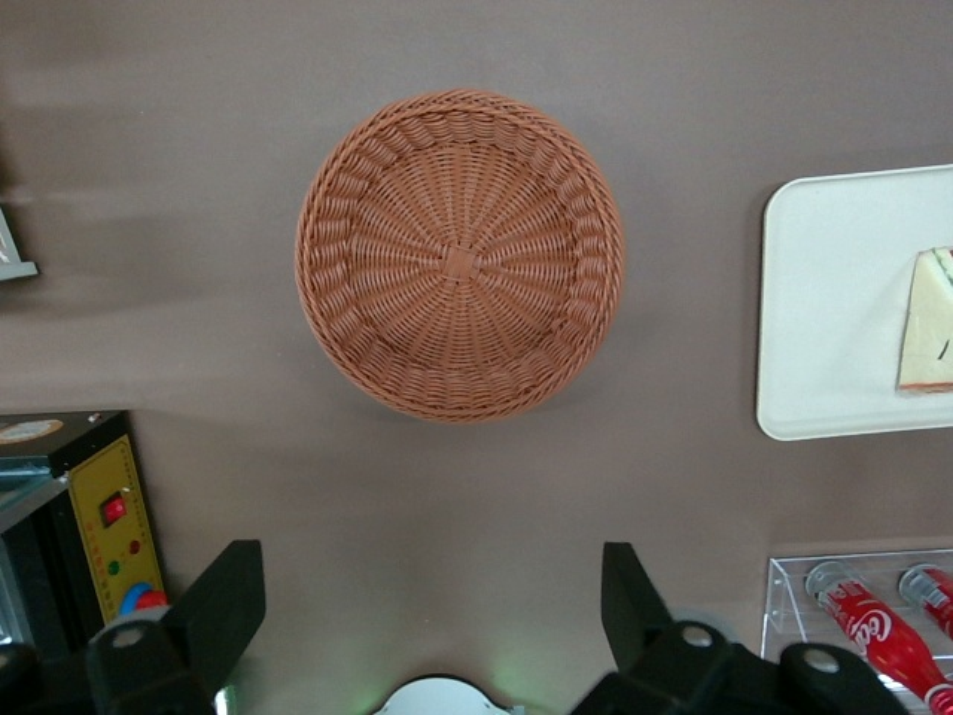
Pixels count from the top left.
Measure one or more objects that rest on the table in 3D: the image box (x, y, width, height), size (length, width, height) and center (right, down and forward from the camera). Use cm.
brown wicker basket: [296, 91, 328, 332], [28.4, 28.3, 6.0], [-1.5, -8.6, 54.2] cm

